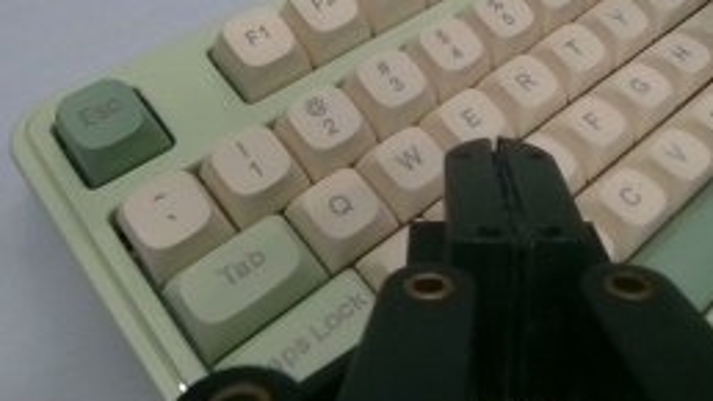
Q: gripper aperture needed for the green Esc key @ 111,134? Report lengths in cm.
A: 1.7 cm
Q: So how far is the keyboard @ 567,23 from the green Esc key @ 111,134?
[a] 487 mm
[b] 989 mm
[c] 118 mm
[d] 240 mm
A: [c] 118 mm
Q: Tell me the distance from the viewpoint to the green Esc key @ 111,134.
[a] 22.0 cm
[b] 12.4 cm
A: [b] 12.4 cm
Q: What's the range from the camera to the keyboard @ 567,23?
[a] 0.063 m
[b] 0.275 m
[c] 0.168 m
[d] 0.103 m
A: [c] 0.168 m
